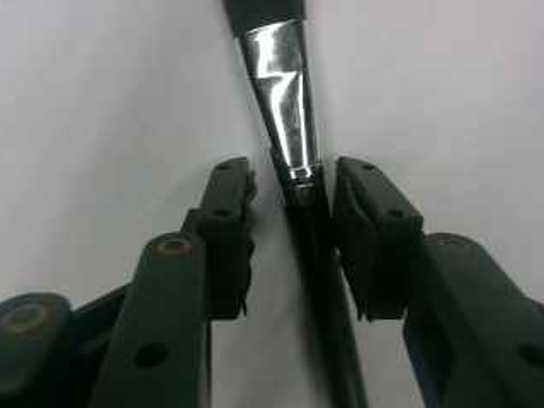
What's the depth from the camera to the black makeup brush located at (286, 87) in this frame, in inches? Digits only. 3.5
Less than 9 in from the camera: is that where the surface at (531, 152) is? yes
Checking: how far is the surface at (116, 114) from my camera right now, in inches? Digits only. 4.0
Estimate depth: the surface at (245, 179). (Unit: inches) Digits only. 3.6
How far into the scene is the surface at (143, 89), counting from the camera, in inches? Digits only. 4.0
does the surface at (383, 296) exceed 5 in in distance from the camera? no
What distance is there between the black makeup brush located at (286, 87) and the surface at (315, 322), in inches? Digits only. 2.6
